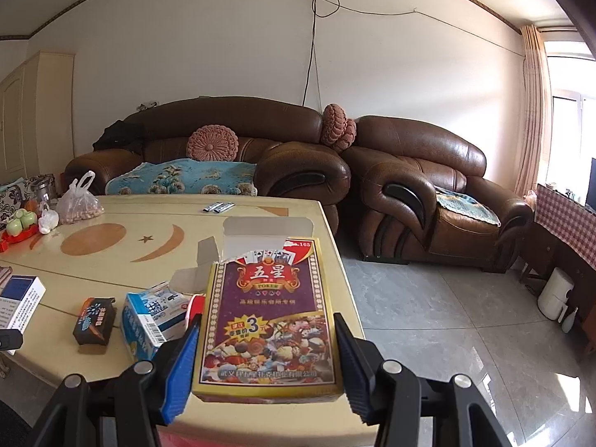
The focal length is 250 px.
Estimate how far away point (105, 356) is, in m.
0.274
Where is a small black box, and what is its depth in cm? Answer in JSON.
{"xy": [94, 327], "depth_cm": 28.2}
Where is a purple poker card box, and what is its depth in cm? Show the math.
Location: (268, 315)
Opposite edges: (201, 330), (328, 315)
Apparent size = √((328 - 201)² + (330 - 315)²) = 128 px
Real size ≈ 5.6 cm
Depth = focal length · real size / apparent size = 250 · 5.6 / 128 = 10.9 cm
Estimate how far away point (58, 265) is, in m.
0.448
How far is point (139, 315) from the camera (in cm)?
27.4
